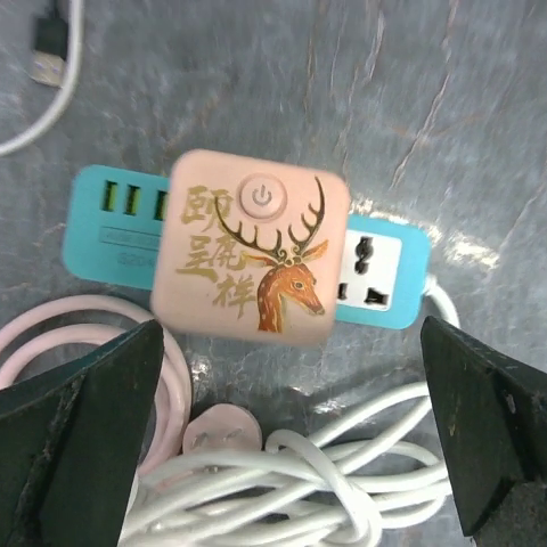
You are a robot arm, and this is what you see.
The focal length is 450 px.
Question: If the photo were read like a map with north at the top, which of the teal power strip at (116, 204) or the plug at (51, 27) would be further north?
Answer: the plug

Question: To shove the teal power strip toward the middle of the image, which side of it do you press on, left or right?
Answer: left

Question: If this photo were turned upside down, which would then appear lower in it: the plug or the teal power strip?
Answer: the plug

